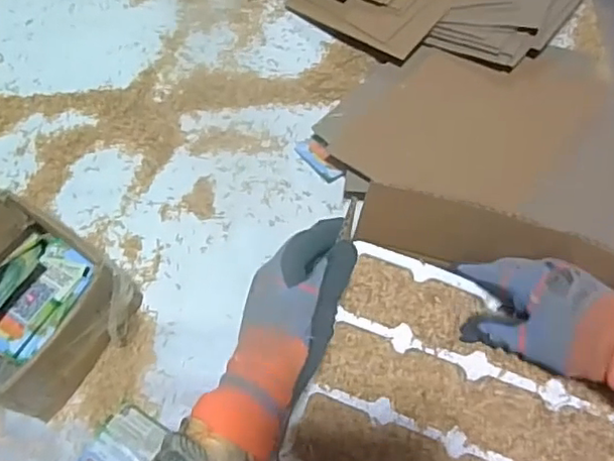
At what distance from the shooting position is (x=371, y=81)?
673mm

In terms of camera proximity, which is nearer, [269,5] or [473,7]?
[473,7]

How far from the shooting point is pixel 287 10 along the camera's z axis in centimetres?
72.7

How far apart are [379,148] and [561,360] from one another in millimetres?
282

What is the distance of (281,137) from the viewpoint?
2.180 ft

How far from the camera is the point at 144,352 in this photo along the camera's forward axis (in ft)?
1.865

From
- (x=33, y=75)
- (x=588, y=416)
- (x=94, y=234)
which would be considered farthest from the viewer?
(x=33, y=75)

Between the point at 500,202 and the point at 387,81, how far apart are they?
187 mm

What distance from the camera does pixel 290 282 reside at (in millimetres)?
395

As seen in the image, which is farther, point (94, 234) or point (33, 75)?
point (33, 75)

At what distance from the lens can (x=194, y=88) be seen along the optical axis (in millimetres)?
681

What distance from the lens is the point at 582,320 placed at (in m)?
0.420

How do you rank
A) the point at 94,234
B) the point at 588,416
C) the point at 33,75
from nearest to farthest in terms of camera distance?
the point at 588,416, the point at 94,234, the point at 33,75

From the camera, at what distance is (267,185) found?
64.1cm

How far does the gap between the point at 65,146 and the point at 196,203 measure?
0.543 ft

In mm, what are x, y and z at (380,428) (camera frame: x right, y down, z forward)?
(54, 146, 456)

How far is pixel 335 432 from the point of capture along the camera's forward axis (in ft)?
1.496

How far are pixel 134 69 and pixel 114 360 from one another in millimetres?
342

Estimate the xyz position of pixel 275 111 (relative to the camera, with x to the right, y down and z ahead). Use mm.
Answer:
(-38, -139, 677)

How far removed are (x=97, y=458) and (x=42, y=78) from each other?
0.431 meters

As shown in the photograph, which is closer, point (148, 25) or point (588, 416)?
point (588, 416)

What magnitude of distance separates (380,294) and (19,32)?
21.70 inches

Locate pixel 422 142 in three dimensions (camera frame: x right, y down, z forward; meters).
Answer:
(0.121, -0.095, 0.632)
